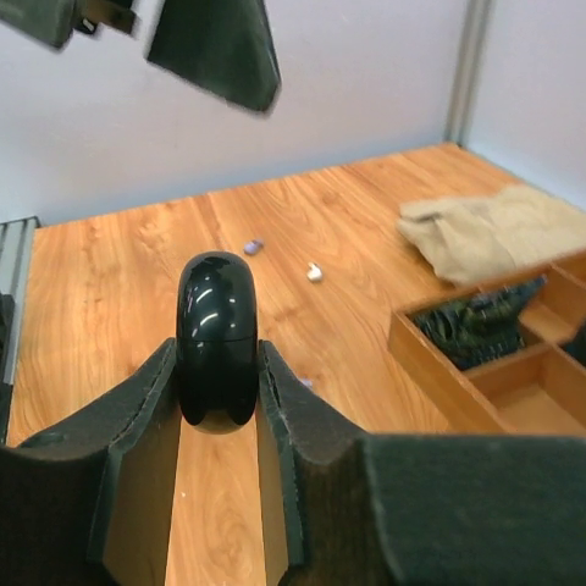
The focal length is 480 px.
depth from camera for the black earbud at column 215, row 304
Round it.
The black earbud at column 215, row 304 is at a depth of 11 centimetres.

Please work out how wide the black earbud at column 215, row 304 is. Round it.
In reality, the black earbud at column 215, row 304 is 2 centimetres wide.

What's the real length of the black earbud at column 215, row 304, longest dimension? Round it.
The length of the black earbud at column 215, row 304 is about 5 centimetres.

